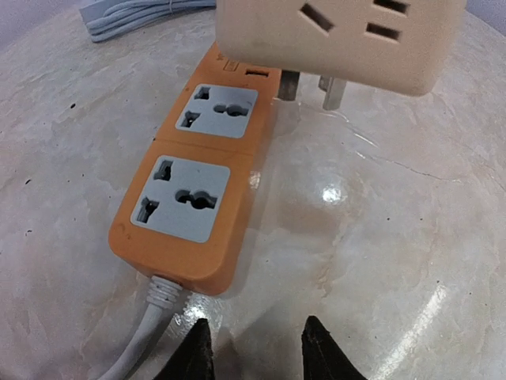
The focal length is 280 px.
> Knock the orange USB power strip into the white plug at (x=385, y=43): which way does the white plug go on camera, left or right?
Right.
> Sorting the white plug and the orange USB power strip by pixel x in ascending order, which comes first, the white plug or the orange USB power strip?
The orange USB power strip.
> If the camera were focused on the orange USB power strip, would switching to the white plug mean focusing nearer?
Yes.
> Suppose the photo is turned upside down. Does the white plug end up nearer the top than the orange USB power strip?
No.
